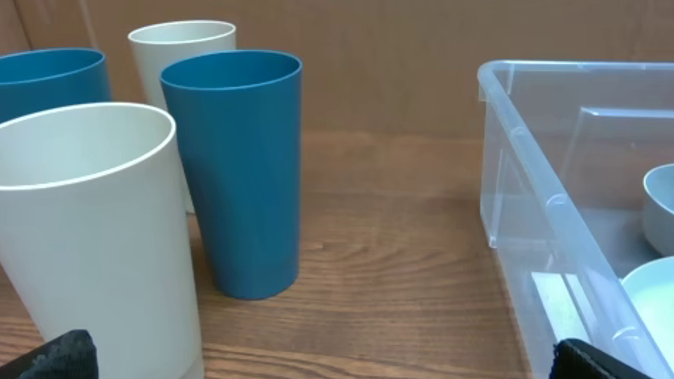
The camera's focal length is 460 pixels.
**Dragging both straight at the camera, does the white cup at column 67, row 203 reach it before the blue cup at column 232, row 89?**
yes

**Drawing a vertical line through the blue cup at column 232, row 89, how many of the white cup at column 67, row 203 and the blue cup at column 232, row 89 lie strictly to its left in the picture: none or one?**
one

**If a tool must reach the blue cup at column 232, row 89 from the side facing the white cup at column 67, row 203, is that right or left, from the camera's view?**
left

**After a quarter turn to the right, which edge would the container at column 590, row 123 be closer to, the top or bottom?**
bottom

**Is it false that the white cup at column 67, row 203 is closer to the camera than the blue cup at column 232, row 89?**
no

